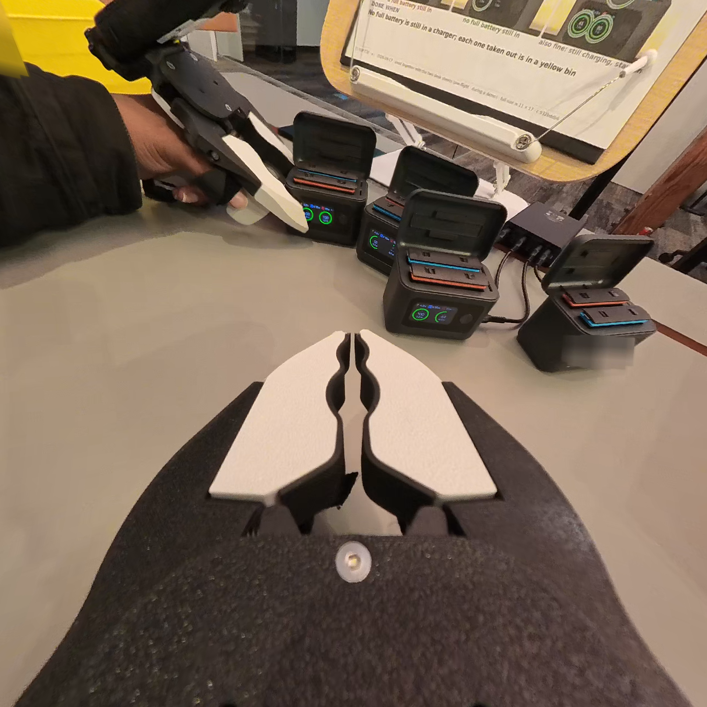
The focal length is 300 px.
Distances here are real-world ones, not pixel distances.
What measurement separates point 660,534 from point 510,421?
3.93 inches

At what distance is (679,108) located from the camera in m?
2.406

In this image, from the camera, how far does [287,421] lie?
0.267ft

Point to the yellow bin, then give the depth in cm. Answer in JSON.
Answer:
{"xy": [57, 46], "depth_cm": 28.0}

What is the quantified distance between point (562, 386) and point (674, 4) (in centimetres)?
28.6

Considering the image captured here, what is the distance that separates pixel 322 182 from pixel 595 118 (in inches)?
9.13

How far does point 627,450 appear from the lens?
0.211 meters

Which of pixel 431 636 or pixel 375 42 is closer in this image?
pixel 431 636

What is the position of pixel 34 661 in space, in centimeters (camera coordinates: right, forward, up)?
(-11.8, 11.0, -11.4)

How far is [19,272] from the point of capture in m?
0.217

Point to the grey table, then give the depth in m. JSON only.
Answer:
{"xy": [153, 344], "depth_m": 0.200}

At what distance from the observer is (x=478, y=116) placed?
0.895 feet

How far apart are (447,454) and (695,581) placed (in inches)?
8.53

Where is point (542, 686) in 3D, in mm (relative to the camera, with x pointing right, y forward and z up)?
(24, 38, -42)

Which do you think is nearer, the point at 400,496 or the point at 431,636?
the point at 431,636

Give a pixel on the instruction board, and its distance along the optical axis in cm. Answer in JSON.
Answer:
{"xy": [516, 57], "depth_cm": 25.9}

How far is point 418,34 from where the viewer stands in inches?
11.34

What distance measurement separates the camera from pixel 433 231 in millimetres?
227

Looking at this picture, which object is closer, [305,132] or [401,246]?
[401,246]

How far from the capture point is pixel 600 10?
0.231 m
